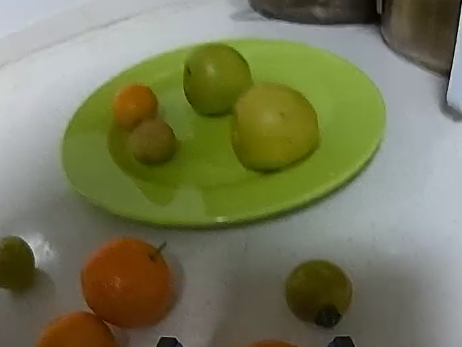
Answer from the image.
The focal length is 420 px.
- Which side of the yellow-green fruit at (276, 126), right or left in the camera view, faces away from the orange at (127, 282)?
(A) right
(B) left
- A
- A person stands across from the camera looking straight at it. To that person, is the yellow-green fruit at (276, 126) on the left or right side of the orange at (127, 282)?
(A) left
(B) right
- A
